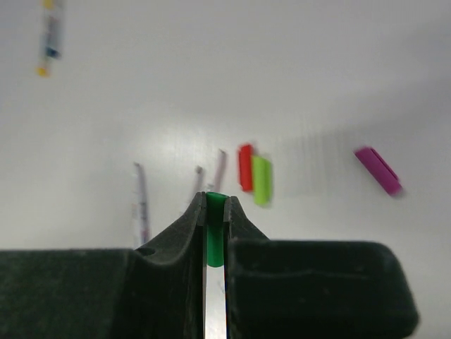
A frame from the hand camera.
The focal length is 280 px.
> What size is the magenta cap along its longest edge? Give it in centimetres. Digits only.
4.2
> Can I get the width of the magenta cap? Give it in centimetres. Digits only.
1.4
